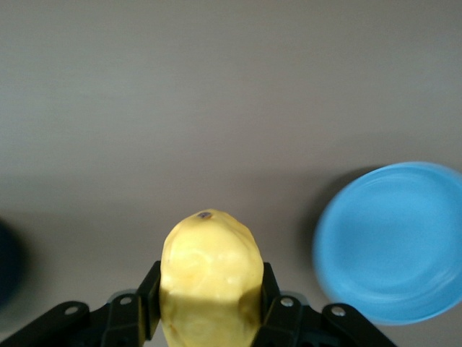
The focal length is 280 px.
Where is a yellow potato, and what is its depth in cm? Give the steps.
Position in the image: (211, 262)
Edge pixels: (161, 277), (262, 277)
Span in the image = 262 - 161 = 101 px
Real span ≈ 4.9 cm
Depth = focal length * real span / span in the image = 280 * 4.9 / 101 = 13.6 cm
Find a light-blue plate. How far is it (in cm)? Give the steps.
Position in the image: (387, 246)
Edge pixels: (387, 166), (387, 324)
Span in the image = 324 - 166 = 158 px
Real span ≈ 19.2 cm
Depth = focal length * real span / span in the image = 280 * 19.2 / 158 = 34.0 cm
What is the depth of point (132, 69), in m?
0.335
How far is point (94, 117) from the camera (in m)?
0.347
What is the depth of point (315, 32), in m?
0.317
